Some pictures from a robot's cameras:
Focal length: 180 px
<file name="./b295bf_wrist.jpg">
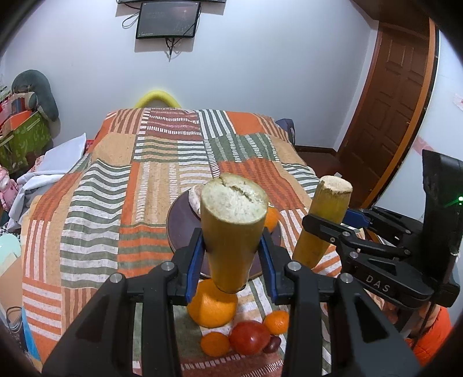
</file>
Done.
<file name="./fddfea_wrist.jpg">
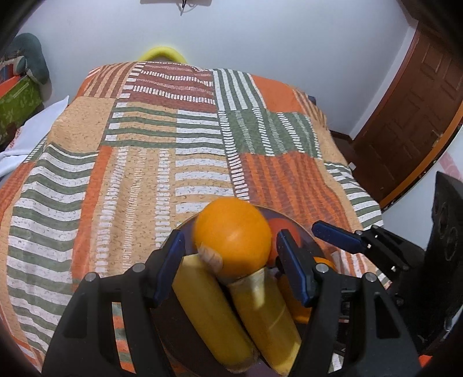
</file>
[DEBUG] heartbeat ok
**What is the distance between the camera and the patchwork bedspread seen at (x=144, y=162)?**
around 8.7 inches

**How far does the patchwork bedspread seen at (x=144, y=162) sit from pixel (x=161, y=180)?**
around 1.6 inches

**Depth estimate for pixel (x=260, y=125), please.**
around 12.7 inches

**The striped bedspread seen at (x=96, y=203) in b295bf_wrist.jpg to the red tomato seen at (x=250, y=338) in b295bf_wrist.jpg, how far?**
around 12.7 inches

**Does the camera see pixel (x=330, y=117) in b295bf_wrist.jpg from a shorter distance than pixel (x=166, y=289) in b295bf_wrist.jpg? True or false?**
false

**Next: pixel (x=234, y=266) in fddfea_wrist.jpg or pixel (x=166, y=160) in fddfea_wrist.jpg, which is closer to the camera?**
pixel (x=234, y=266) in fddfea_wrist.jpg

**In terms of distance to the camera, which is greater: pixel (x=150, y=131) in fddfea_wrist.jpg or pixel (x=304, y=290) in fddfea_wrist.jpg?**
pixel (x=150, y=131) in fddfea_wrist.jpg

